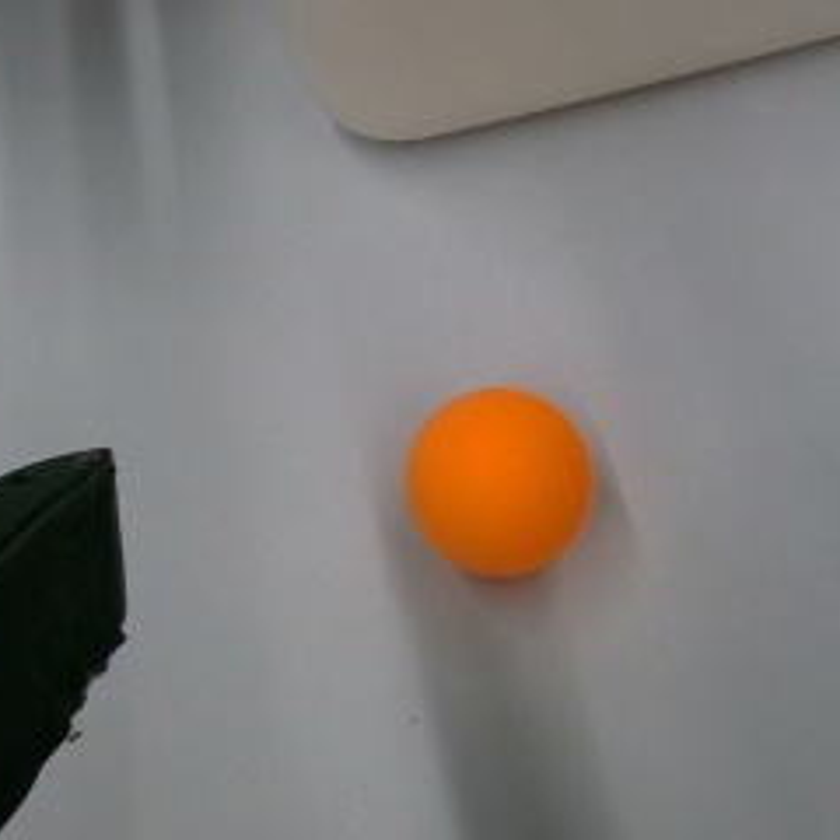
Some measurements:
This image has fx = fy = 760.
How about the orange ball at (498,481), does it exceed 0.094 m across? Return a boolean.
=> False
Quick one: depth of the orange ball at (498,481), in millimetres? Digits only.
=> 144
